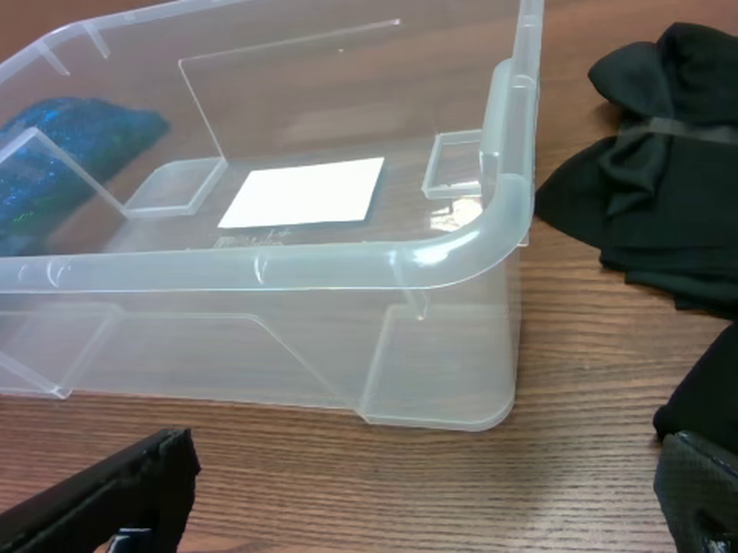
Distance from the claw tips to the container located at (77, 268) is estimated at 5.6 inches.
